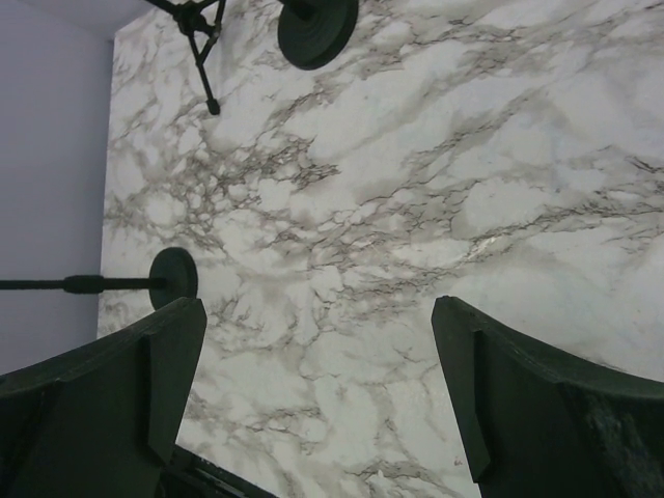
Query: Let me know the depth of the surface at column 142, row 358.
Result: around 4 inches
Query: What is the distance between the camera and the surface at column 168, row 336?
Result: around 5 inches
Query: Give me the depth of the surface at column 21, row 348.
Result: around 28 inches
Query: Which one's nearer, the surface at column 395, row 340 or the surface at column 615, row 30?
Result: the surface at column 615, row 30
Query: Tell me the distance between the camera and the surface at column 411, row 322.
Result: around 15 inches
Query: Could you estimate how far the surface at column 122, row 86 is from the camera?
Result: around 29 inches
